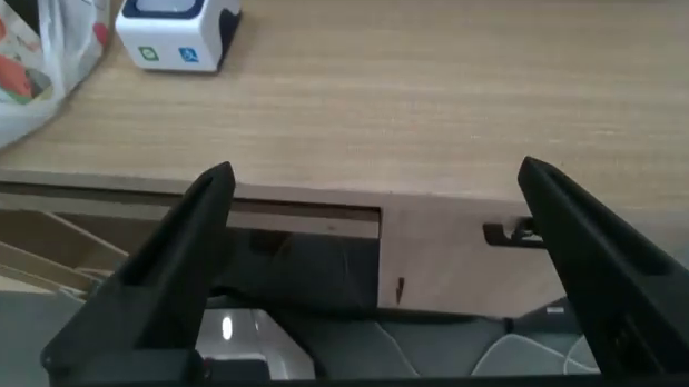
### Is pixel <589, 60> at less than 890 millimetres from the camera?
Yes.

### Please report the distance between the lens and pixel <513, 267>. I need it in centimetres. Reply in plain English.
Pixel <513, 267> is at a depth of 55.5 centimetres.

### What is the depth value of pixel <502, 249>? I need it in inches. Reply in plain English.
The camera sees pixel <502, 249> at a depth of 19.2 inches.

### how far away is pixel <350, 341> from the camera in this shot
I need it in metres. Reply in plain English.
The range from the camera to pixel <350, 341> is 0.983 metres.

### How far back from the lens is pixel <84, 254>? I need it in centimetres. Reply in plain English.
In this image, the depth of pixel <84, 254> is roughly 94.4 centimetres.

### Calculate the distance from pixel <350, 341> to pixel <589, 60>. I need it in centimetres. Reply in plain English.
The 3D distance between pixel <350, 341> and pixel <589, 60> comes to 84.3 centimetres.

